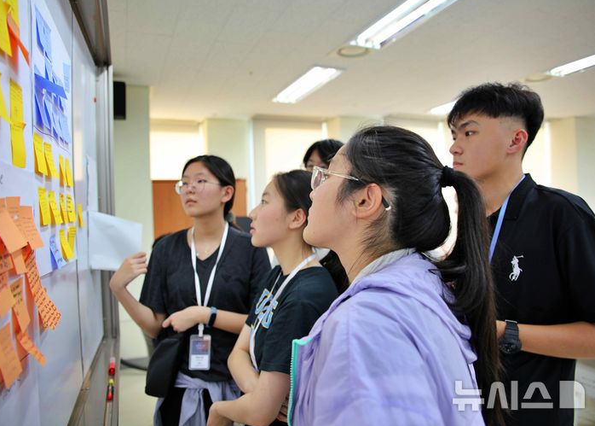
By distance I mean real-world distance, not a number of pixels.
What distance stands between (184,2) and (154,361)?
2712mm

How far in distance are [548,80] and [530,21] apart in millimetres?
2233

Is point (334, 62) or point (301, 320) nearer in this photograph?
point (301, 320)

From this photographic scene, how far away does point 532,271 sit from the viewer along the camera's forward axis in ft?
3.79

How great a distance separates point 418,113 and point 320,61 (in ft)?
11.1

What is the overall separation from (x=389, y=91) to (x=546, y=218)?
16.2 feet

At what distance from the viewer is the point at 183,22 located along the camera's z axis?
339cm

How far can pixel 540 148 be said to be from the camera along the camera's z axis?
8.58m

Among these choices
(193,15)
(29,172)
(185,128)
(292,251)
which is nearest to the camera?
(29,172)

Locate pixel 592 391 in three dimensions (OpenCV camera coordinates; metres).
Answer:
(1.95, 1.18, 2.65)

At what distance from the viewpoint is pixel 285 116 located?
282 inches

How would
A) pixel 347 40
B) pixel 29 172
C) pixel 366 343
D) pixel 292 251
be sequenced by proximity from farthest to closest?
pixel 347 40 > pixel 292 251 > pixel 29 172 > pixel 366 343

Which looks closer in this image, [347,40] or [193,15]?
[193,15]

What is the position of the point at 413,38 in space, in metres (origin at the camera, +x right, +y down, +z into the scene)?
(1.14, -1.71, 3.91)

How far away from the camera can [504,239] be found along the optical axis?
123 centimetres

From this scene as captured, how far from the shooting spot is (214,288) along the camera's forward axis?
1623 millimetres

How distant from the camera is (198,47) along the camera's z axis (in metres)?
3.92

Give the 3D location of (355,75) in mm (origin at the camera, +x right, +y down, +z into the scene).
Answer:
(719, -1717, 4976)

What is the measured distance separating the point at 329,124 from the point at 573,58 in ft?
12.8

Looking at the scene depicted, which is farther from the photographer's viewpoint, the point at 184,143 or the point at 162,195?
the point at 184,143

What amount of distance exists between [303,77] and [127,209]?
2834 mm

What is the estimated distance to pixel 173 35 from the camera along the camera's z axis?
12.0 feet

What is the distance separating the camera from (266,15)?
3313mm
